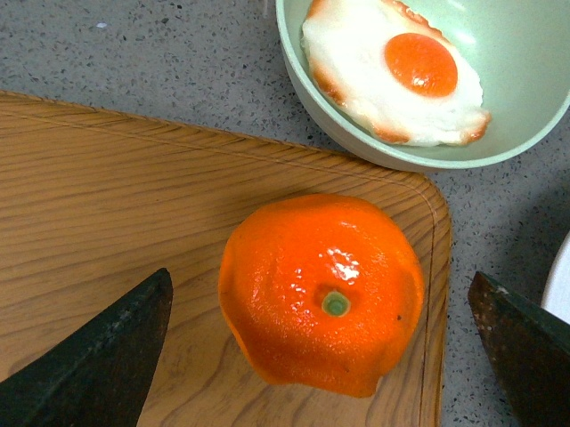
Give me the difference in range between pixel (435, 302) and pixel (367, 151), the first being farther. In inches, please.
By about 1.0 inches.
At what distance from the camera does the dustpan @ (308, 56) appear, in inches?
I'd need a view that shows the dustpan, and this one doesn't.
